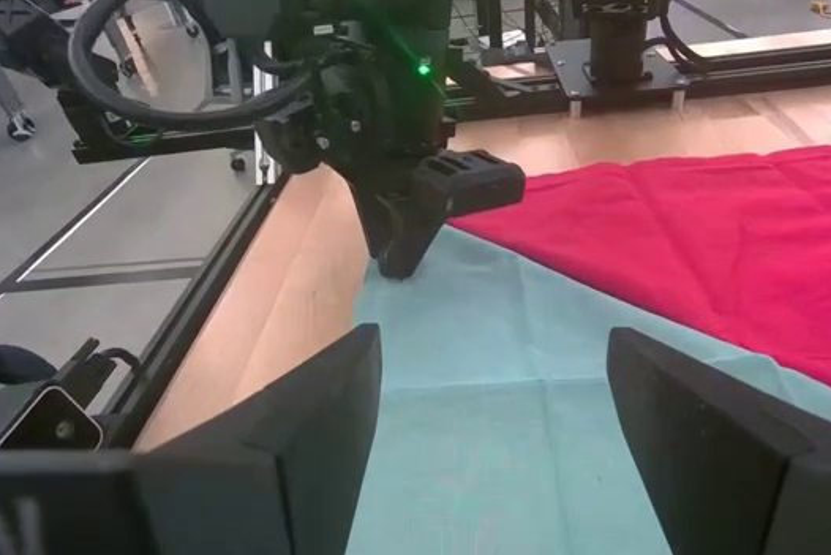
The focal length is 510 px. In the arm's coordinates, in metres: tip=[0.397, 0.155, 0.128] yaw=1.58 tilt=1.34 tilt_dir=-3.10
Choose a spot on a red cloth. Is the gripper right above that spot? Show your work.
Red cloth: at (770, 225)
Spot straight below the gripper: below the picture
Offset right in the picture ≈ 0.191 m
Offset up in the picture ≈ 0.228 m
Picture right, in the arm's axes = (cos(yaw), sin(yaw)) = (cos(1.58), sin(1.58)) = (-0.009, 1.000)
Picture up, in the arm's axes = (-sin(yaw), cos(yaw)) = (-1.000, -0.009)
Move = offset right × picture right + offset up × picture up = 0.191 × (-0.009, 1.000) + 0.228 × (-1.000, -0.009) = (-0.230, 0.189) m
Goal = tip + move = (0.397, 0.155) + (-0.230, 0.189) = (0.167, 0.344) m
Length of the move = √((-0.230)² + 0.189²) = 0.298 m
Lined up (within 0.02 m)? 0.298 ≥ 0.02, so no
